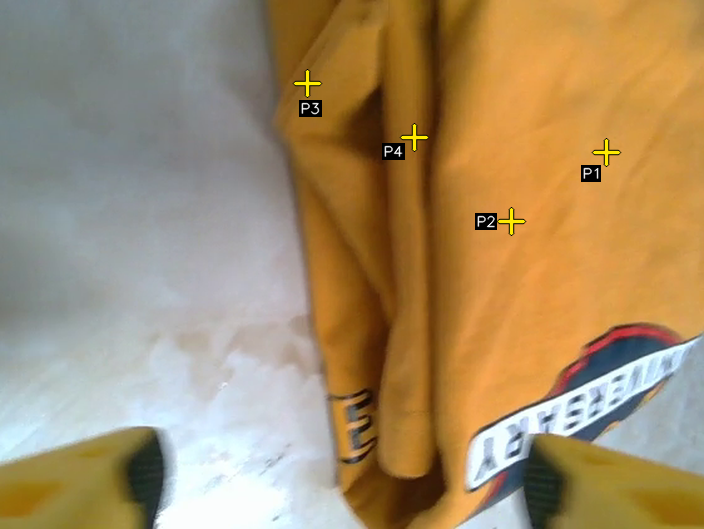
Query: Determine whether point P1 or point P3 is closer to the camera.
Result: The closer one is point P3.
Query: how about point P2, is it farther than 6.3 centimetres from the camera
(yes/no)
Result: Yes
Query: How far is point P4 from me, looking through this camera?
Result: Roughly 12.9 centimetres.
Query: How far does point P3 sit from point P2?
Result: Best guess: 6.7 centimetres.
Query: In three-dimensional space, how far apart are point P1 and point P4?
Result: approx 7.8 centimetres
